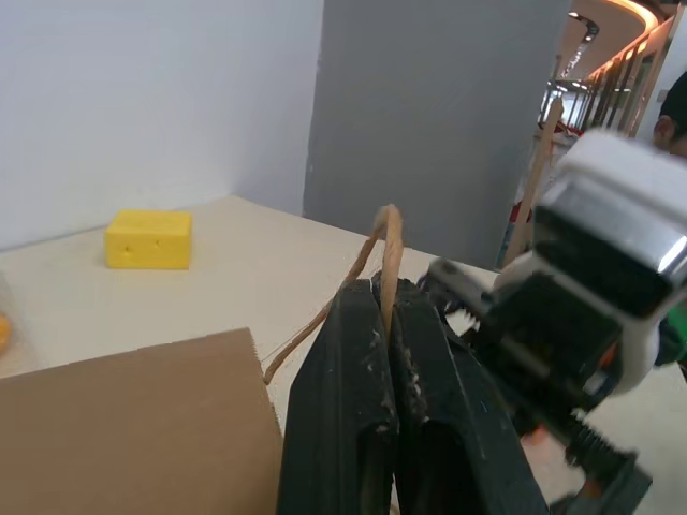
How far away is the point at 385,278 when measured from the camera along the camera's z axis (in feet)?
0.256

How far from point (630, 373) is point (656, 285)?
0.159 ft

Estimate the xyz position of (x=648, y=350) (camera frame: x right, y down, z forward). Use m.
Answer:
(0.097, 0.029, 0.133)

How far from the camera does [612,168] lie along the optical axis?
0.110 metres

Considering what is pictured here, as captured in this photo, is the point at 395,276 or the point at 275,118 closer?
the point at 395,276

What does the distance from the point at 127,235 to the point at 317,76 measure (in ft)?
1.969

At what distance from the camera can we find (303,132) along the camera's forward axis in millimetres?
933

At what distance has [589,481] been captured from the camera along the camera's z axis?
0.138 m

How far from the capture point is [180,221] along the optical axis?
21.93 inches

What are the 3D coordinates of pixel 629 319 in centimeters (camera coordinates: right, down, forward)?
(8.5, 1.8, 12.4)

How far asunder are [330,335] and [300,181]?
918 millimetres

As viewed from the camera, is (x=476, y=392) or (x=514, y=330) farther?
(x=514, y=330)

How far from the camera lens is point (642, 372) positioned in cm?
13.9

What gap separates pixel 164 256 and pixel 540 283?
0.469 metres

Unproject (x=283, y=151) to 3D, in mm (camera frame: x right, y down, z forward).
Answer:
(-127, -231, 906)

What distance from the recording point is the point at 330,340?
6.8 cm

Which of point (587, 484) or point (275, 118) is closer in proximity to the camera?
point (587, 484)

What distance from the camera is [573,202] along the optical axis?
113mm

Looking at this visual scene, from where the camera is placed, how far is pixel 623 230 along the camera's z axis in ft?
0.349

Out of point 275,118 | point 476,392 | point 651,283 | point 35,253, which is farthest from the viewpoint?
point 275,118

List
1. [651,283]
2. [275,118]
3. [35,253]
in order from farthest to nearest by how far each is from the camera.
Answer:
[275,118] → [35,253] → [651,283]

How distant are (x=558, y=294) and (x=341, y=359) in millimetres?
102
